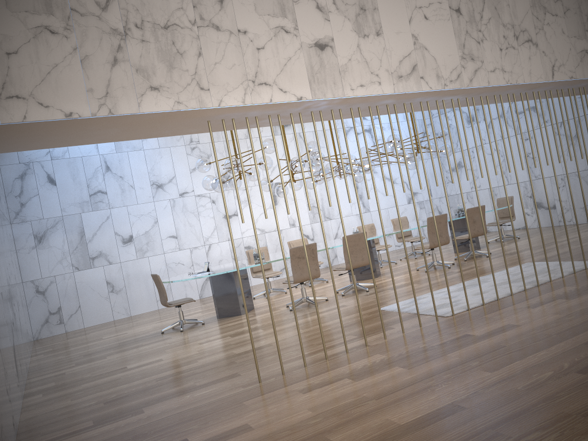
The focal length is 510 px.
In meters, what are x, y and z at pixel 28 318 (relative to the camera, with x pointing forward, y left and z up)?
(10.24, 5.34, -1.98)

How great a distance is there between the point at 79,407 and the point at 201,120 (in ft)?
10.0

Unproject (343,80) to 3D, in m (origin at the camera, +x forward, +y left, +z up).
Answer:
(5.04, -0.49, 1.39)

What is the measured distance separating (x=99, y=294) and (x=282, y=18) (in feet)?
28.0

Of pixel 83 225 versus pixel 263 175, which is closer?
pixel 83 225

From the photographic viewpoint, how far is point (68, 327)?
11.0 metres

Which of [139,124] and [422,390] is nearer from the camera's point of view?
[422,390]

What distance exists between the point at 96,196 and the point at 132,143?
1517 mm

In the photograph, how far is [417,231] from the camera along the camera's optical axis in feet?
50.4

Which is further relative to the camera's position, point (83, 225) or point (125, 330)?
point (83, 225)

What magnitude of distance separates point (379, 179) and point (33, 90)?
1198cm

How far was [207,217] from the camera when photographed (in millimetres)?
12560

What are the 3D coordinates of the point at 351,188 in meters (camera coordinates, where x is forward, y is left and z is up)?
(14.48, -1.64, 0.91)

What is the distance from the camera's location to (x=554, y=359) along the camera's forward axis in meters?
3.80

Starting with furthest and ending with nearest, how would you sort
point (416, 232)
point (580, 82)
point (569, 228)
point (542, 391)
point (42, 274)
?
point (416, 232)
point (569, 228)
point (42, 274)
point (580, 82)
point (542, 391)

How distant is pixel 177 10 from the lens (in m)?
4.36

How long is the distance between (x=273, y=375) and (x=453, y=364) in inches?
66.0

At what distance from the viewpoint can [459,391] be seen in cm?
355

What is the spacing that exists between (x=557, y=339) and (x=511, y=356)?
50 cm

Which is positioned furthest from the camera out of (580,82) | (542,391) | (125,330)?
(125,330)

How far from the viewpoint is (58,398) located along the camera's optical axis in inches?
219

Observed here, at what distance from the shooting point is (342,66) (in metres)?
5.05

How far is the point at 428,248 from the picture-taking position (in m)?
9.43
